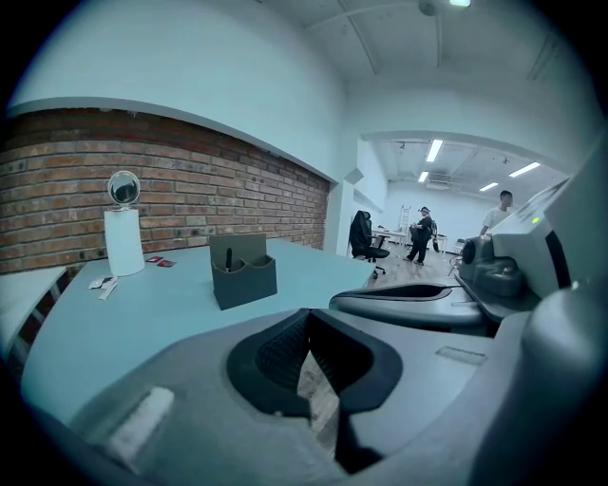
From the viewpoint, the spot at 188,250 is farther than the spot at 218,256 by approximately 31.1cm.
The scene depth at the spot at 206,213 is 70.1cm.
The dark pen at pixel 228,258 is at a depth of 28.4cm.
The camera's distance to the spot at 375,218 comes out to 440.4cm.
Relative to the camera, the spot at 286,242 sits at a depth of 105.2cm.
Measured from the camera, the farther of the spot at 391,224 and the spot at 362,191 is the spot at 391,224.
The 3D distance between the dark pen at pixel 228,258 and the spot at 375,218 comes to 487.7cm.
